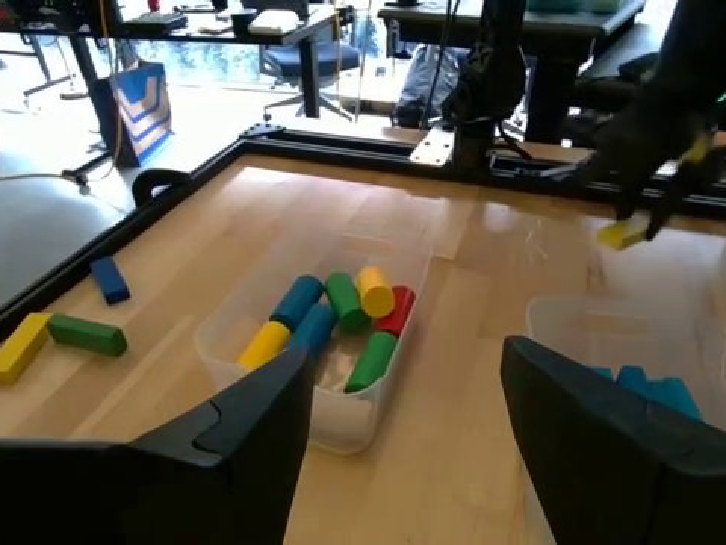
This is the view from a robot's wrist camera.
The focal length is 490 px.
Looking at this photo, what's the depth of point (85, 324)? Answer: 44.6 cm
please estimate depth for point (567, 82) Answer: 92.9 cm
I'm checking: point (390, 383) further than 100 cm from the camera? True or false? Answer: False
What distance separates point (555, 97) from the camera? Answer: 95.1 cm
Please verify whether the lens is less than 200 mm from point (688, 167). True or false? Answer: False
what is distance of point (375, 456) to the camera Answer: 36.4 cm
